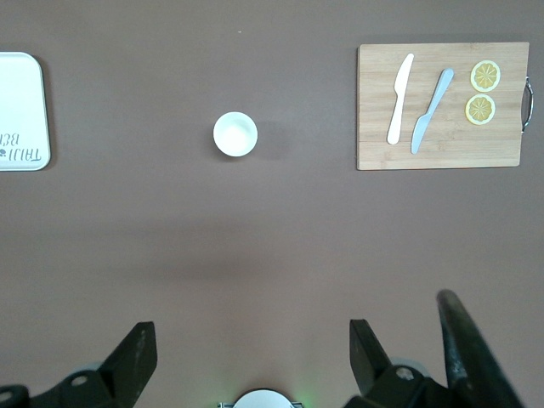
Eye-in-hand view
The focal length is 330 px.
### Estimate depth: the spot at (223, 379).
That's 71.3 cm.

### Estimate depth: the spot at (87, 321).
That's 69.1 cm.

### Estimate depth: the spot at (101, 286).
That's 68.2 cm.

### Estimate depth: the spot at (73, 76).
That's 62.7 cm.

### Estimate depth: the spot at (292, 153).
That's 65.5 cm.

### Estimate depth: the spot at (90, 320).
That's 69.1 cm.

